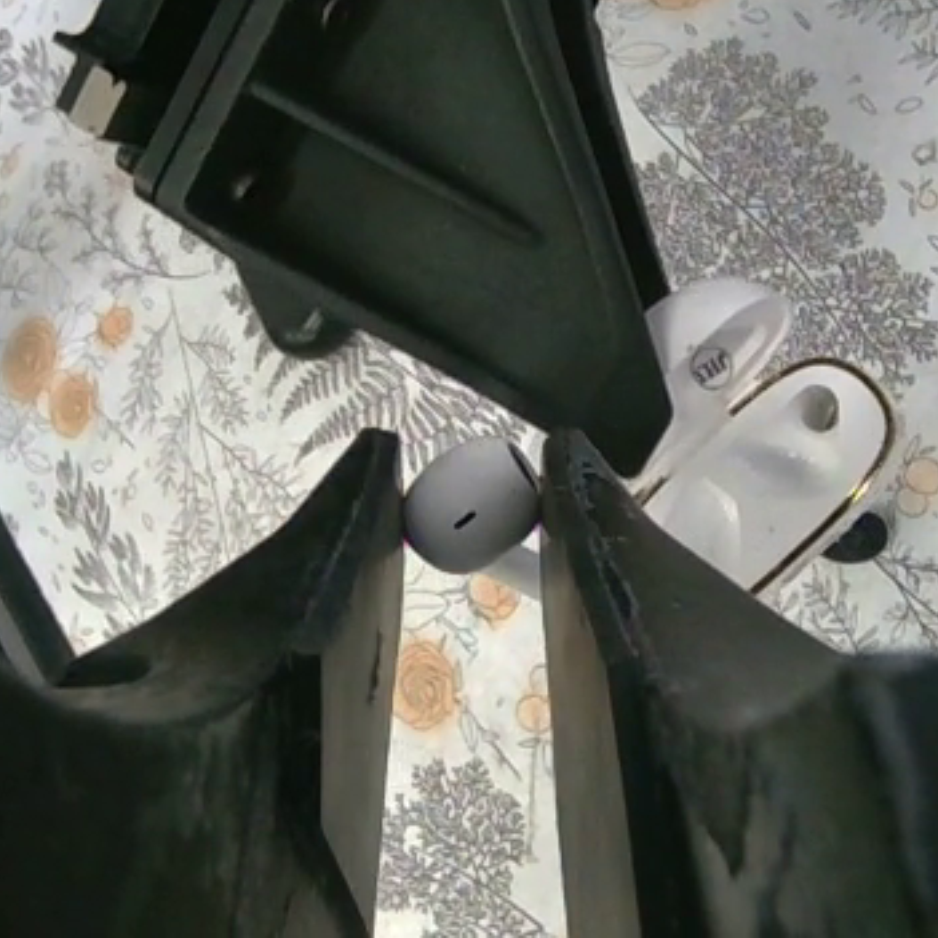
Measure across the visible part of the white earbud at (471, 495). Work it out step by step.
True span ≈ 1.6 cm
Opposite edges: (469, 570), (474, 439)
Apparent span = √((474 − 469)² + (570 − 439)²) = 131 px
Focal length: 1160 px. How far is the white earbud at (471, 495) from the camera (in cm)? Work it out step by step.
Depth = focal length × true span ÷ apparent span = 1160 × 1.6 ÷ 131 = 14.2 cm
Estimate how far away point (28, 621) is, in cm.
49.0
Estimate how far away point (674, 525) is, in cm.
18.3
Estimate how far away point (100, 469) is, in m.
0.480
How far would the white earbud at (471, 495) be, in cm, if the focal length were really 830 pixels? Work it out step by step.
Depth = focal length × true span ÷ apparent span = 830 × 1.6 ÷ 131 = 10.1 cm
